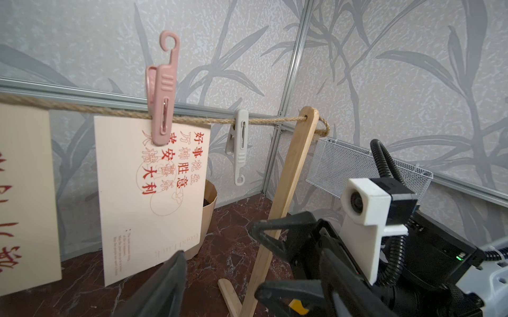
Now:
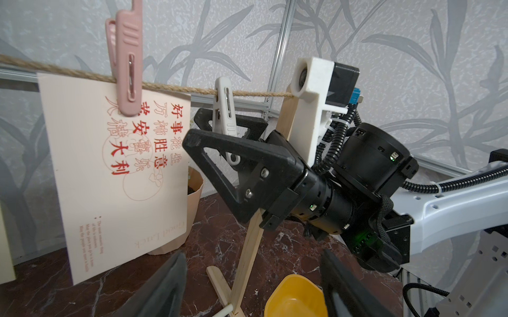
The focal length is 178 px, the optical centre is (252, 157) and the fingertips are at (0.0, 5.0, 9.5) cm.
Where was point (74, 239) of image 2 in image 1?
[108, 248]
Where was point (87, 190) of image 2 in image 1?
[122, 210]
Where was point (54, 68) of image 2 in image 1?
[105, 110]
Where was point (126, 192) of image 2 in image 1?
[152, 208]
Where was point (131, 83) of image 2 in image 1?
[164, 120]
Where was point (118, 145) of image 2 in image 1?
[149, 169]
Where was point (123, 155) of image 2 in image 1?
[152, 178]
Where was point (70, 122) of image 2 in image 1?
[114, 153]
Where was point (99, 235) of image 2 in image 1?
[128, 245]
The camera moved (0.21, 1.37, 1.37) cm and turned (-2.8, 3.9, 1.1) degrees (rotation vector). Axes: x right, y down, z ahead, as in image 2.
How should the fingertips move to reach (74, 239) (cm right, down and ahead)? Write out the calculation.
In image 1: (108, 248)
Lens distortion: small
With the camera's turn undone = (108, 248) rotated by (2.8, -3.9, -1.1) degrees = (93, 245)
Shift in x = 93 − 74 = 19 px
Pixels from centre = 93 − 252 = -159 px
Depth = (focal length × move right − pixels from centre × move ahead) ÷ shift = (178 × 0.21 − (-159) × 1.37) ÷ 19 = (37.38 − (-217.83)) ÷ 19 = 255.21 ÷ 19 = 13.4 cm
Right of the camera ≈ -13.5 cm
Down from the camera ≈ 5.8 cm
Offset = (right, down, depth) − fingertips = (-13.5, 5.8, 13.4) − (0.0, 5.0, 9.5) = (-13.5, 0.8, 3.9) cm
Would the fingertips close on that exact spot? no
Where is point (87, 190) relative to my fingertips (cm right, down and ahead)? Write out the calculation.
In image 1: (122, 210)
Lens distortion: small
With the camera's turn undone = (122, 210) rotated by (2.8, -3.9, -1.1) degrees = (105, 206)
Shift in x = 105 − 87 = 18 px
Pixels from centre = 105 − 252 = -147 px
Depth = (focal length × move right − pixels from centre × move ahead) ÷ shift = (178 × 0.21 − (-147) × 1.37) ÷ 18 = (37.38 − (-201.39)) ÷ 18 = 238.77 ÷ 18 = 13.3 cm
Right of the camera ≈ -12.4 cm
Down from the camera ≈ 2.3 cm
Offset = (right, down, depth) − fingertips = (-12.4, 2.3, 13.3) − (0.0, 5.0, 9.5) = (-12.4, -2.7, 3.8) cm
Would the fingertips close on that exact spot? no
